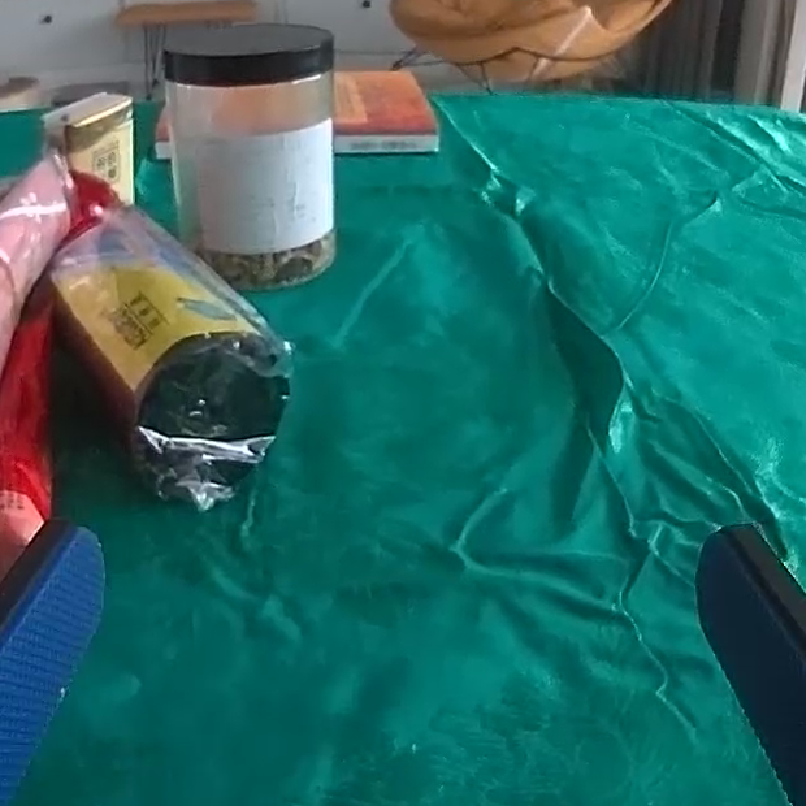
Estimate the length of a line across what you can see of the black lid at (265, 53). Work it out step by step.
Actual size ≈ 7.7 cm
Edge pixels: (162, 59), (335, 49)
Size in pixels = √((335 - 162)² + (59 - 49)²) = 173 px
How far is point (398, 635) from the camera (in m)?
0.20
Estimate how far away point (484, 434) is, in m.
0.28
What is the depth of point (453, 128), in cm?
60.1
